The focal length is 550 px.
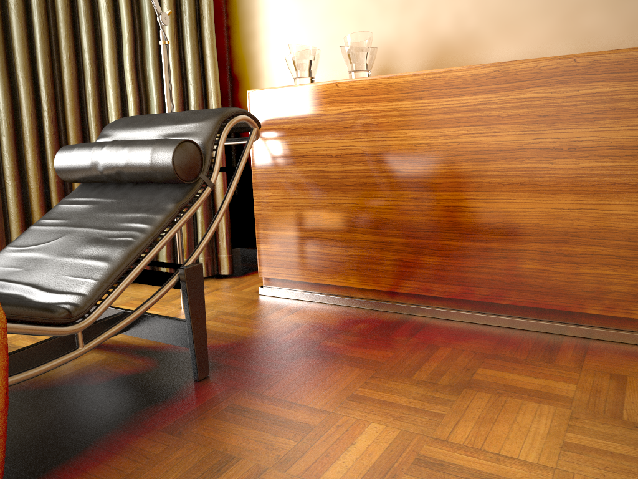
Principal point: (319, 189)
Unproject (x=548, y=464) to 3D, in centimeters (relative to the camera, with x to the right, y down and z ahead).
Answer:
(47, 56, 112)

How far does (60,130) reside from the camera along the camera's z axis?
2664 millimetres

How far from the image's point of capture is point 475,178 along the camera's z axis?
1881 mm

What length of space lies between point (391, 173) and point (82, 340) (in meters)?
1.19

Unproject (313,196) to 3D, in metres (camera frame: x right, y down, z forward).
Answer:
(-0.02, 0.03, 2.23)

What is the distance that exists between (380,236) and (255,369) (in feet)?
2.33

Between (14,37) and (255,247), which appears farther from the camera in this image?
(255,247)

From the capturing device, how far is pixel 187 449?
1247 mm

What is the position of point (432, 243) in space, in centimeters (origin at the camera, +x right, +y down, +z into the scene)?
(41, 19, 199)

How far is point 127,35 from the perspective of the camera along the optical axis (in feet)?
8.55

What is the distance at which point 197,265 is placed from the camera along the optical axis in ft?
5.19

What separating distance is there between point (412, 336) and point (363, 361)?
257 millimetres

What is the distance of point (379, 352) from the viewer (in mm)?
1736

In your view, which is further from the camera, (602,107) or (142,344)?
(142,344)

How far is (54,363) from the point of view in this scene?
1.23 m

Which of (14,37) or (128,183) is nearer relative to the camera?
(128,183)

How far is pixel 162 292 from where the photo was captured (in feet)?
4.94

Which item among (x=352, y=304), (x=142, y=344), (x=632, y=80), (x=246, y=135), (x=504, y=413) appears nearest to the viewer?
(x=504, y=413)

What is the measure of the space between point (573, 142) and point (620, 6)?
0.65 metres

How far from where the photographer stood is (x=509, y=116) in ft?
5.91

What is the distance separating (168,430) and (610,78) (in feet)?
5.13

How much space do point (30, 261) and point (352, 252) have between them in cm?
113

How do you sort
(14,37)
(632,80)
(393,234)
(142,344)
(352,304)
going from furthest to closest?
(14,37) > (352,304) > (393,234) > (142,344) > (632,80)
